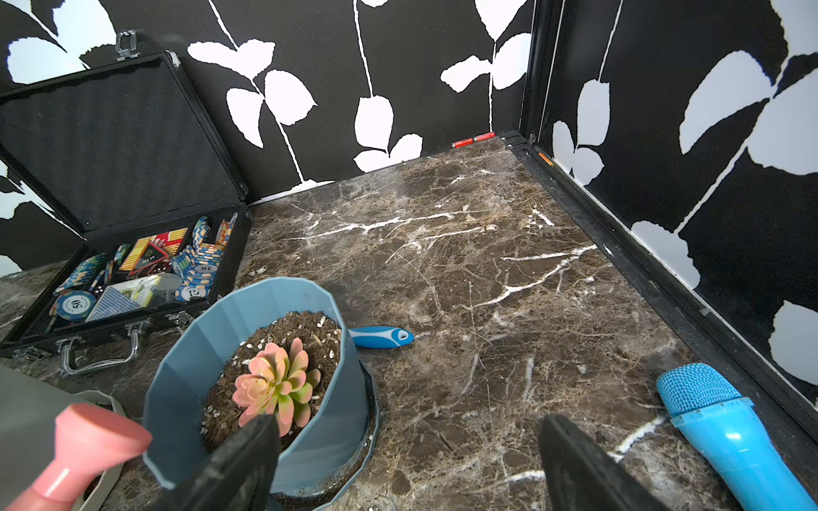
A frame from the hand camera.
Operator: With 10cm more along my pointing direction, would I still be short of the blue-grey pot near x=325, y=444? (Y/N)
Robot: N
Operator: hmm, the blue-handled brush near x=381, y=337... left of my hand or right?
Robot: Left
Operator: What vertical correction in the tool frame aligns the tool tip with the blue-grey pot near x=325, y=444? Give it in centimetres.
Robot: Down by 9.2cm
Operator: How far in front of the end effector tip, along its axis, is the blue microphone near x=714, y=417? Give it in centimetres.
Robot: 7.2cm
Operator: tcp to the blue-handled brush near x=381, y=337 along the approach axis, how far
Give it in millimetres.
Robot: 185mm
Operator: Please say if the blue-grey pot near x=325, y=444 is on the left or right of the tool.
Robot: Left
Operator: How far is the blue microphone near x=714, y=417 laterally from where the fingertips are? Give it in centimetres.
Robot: Right by 21.4cm
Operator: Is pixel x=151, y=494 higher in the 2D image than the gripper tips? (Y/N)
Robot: N
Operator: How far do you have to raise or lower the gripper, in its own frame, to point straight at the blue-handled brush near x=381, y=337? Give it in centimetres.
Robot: Down by 12.2cm
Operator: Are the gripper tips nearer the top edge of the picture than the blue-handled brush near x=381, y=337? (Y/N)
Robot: N
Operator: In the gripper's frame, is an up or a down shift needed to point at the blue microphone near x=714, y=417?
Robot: Down
